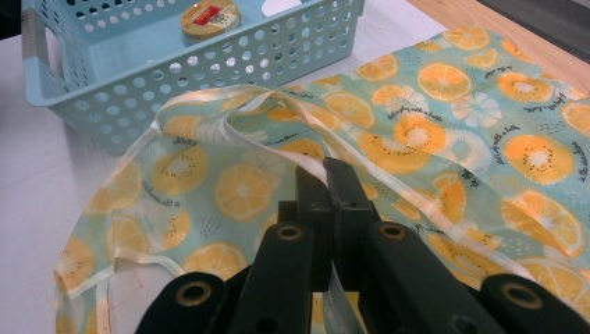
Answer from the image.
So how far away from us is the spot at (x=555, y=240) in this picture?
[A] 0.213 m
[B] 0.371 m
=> [A] 0.213 m
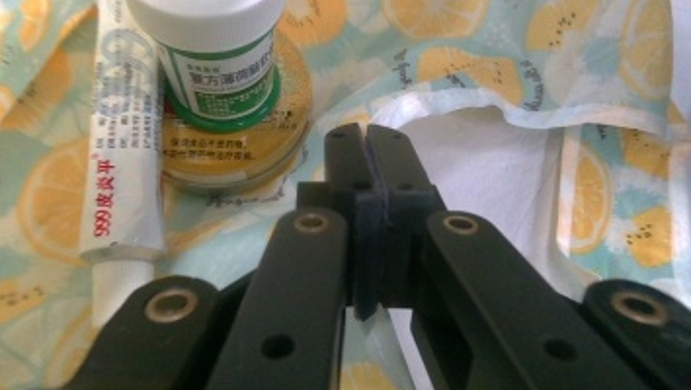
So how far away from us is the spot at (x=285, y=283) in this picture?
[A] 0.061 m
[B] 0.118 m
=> [A] 0.061 m
